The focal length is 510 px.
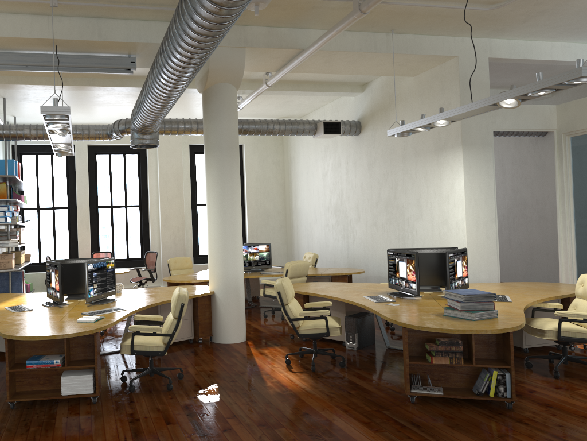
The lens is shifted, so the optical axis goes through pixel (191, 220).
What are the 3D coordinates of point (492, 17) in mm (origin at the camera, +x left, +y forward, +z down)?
(-4189, 7095, -2828)

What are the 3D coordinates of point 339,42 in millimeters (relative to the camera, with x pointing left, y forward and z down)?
(-2133, 7369, -2580)

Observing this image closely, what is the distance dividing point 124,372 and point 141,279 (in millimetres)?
5973

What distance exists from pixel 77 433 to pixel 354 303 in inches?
133

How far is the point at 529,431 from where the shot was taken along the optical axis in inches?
154

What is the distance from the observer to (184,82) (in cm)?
587

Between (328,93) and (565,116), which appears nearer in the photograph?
(565,116)

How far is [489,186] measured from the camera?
7.86m

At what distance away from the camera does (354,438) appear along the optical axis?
3906 mm

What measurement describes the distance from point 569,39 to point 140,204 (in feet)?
32.0

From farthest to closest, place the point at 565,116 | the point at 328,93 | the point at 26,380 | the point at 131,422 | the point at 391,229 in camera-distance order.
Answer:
the point at 328,93
the point at 391,229
the point at 565,116
the point at 26,380
the point at 131,422

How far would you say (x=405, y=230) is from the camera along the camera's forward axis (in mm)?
9196

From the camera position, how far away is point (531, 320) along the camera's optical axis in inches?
220

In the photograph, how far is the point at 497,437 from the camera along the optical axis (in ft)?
12.6

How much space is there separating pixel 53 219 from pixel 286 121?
22.1ft

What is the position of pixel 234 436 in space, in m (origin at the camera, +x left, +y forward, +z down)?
(-0.34, 4.03, 1.71)

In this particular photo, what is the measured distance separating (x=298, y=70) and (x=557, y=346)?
523cm

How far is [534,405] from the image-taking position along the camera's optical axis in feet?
14.7

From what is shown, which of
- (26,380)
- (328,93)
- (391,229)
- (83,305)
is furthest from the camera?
(328,93)

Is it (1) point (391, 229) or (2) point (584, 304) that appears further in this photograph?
(1) point (391, 229)

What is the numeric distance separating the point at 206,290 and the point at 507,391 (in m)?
3.94

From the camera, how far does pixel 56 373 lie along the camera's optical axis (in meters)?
5.10

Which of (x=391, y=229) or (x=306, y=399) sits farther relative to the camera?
(x=391, y=229)
